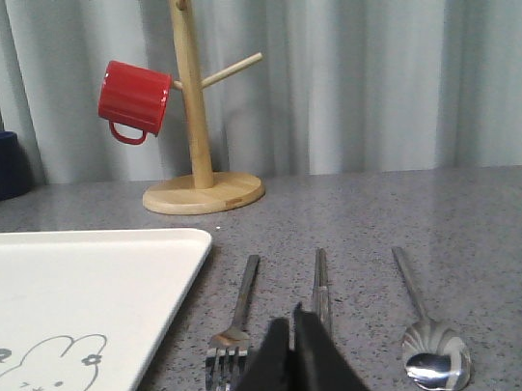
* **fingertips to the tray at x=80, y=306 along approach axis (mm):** 207
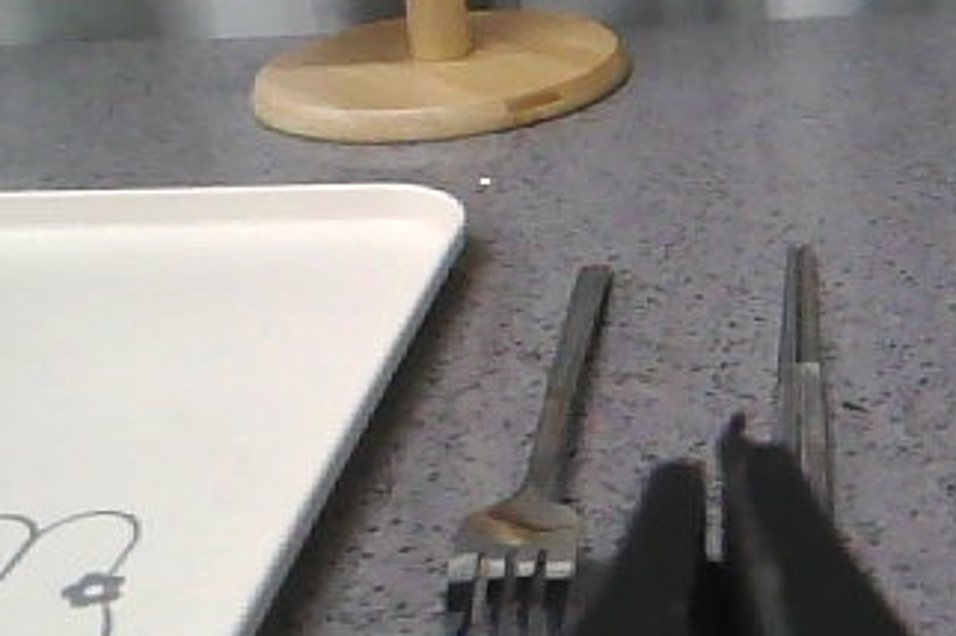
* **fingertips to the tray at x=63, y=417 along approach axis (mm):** 210
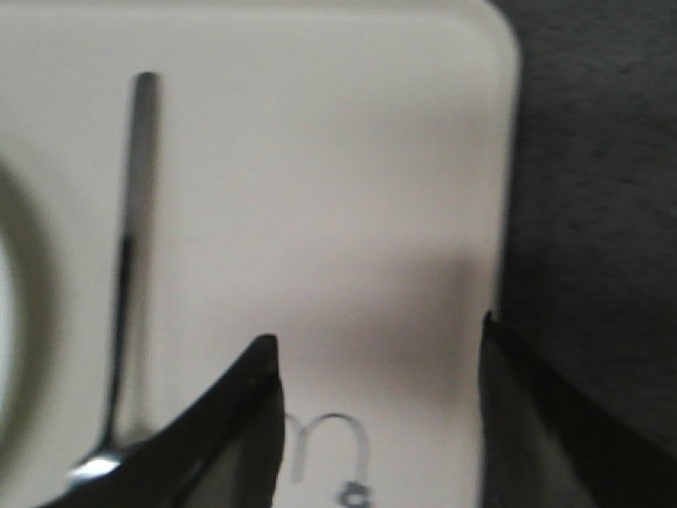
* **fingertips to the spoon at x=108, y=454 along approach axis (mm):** 62
